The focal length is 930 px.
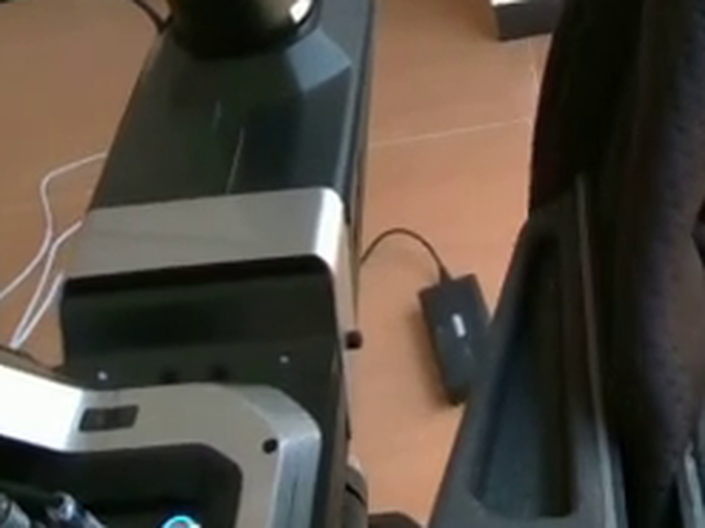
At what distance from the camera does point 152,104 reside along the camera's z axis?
1.958 feet

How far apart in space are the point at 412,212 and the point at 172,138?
114.3cm

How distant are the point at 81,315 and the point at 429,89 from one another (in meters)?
1.486

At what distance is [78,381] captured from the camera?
19.56 inches

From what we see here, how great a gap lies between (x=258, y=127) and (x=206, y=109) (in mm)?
39

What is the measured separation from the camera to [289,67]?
58.2 centimetres

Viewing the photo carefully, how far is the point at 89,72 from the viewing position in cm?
233.1

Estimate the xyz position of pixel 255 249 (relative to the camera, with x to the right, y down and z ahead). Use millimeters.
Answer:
(-47, -7, 496)

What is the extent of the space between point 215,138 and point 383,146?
1298mm

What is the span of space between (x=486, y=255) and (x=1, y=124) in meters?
1.275

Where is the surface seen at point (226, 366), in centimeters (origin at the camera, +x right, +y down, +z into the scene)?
(-5.9, 5.1, 48.2)

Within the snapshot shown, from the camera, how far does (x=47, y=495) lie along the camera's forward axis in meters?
0.417

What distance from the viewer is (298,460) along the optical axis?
42.8 cm

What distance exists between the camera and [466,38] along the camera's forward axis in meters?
1.998

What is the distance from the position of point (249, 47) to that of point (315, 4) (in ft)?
0.171

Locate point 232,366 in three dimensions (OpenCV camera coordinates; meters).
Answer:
(-0.056, 0.051, 0.481)

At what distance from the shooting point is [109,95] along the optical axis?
223.7 centimetres

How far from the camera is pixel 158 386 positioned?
46.8cm
